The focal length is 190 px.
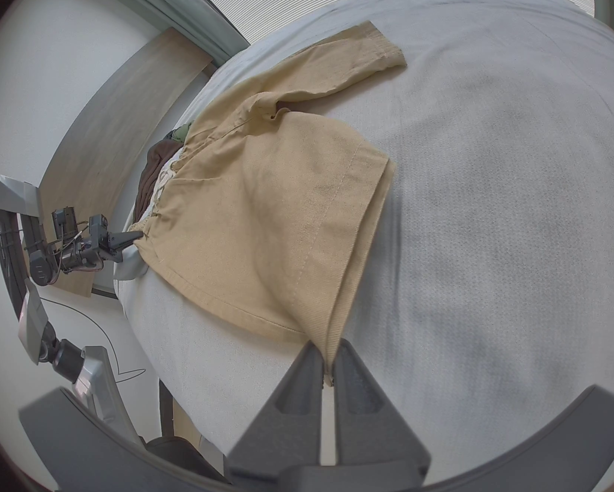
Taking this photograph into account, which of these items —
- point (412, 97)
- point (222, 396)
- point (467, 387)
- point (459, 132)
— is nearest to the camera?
point (467, 387)

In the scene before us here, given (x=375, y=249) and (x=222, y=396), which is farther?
(x=222, y=396)

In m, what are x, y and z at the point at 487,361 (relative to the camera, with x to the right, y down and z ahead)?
(0.093, 0.063, 0.066)

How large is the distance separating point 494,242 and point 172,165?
1.576ft

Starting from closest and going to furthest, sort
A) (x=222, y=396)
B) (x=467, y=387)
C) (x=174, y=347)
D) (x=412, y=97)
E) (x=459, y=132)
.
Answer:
(x=467, y=387), (x=459, y=132), (x=412, y=97), (x=222, y=396), (x=174, y=347)

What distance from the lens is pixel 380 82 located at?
157 mm

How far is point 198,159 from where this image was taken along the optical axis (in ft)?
0.892

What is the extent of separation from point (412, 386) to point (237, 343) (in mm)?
146

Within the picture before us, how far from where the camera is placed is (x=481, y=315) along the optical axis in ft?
0.246

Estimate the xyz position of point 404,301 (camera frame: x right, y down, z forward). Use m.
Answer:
(0.056, 0.033, 0.102)

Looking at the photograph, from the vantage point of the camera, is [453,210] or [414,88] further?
[414,88]

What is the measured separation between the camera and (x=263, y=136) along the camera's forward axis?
20.9 cm

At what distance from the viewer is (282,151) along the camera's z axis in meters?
0.134

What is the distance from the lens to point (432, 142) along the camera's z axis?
112 mm

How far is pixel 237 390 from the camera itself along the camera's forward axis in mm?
151

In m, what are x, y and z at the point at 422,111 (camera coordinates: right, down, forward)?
(0.095, -0.113, 0.122)

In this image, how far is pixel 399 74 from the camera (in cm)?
14.5

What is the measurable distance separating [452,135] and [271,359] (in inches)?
8.62

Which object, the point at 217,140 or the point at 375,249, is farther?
the point at 217,140

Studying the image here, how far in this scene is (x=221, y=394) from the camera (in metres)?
0.160

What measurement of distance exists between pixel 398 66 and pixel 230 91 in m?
0.297

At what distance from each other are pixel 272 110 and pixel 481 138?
21.5cm

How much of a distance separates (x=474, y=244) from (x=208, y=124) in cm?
41.1
